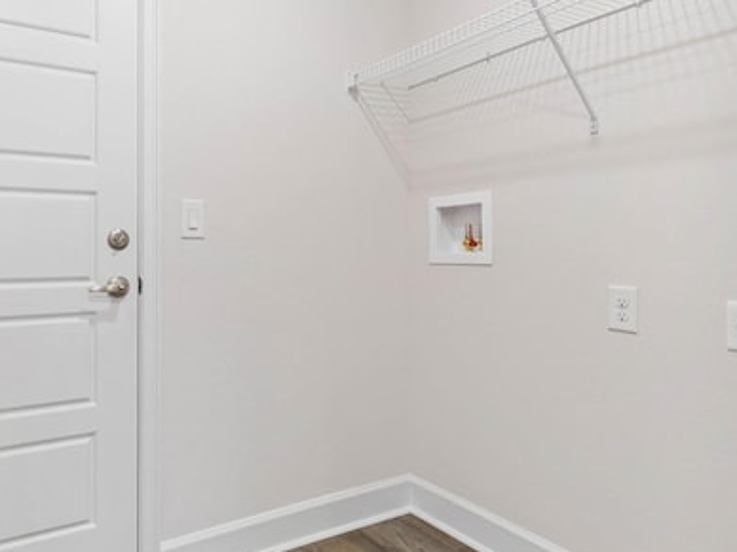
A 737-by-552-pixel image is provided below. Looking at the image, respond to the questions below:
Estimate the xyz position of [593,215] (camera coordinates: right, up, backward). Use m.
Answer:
(0.64, 0.18, -1.80)

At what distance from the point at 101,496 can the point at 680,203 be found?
1.80 meters

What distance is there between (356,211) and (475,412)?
840 millimetres

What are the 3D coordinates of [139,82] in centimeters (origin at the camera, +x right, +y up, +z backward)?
(-71, 60, -171)

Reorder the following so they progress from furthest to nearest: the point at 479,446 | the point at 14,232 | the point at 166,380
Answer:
the point at 479,446
the point at 166,380
the point at 14,232

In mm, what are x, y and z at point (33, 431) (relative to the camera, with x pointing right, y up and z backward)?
(-949, -442, -1584)

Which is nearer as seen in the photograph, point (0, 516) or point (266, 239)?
point (0, 516)

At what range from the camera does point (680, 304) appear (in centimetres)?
163

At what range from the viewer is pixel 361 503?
7.55 ft

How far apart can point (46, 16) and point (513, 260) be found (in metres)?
1.63

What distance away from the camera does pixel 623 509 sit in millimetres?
1781

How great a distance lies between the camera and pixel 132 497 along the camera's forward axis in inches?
69.7

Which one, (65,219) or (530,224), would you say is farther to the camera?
(530,224)

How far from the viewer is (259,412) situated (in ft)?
6.68

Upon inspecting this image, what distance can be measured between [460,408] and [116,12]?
1.77m

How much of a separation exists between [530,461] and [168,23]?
1812 millimetres

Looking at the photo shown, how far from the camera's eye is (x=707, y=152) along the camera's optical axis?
1.56 metres

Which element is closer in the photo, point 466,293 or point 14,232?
point 14,232

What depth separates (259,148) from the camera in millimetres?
1984

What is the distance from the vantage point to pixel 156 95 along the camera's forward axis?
5.67 feet

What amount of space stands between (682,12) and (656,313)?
777mm

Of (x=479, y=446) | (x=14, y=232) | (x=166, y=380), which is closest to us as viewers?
(x=14, y=232)

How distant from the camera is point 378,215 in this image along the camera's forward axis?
2329mm
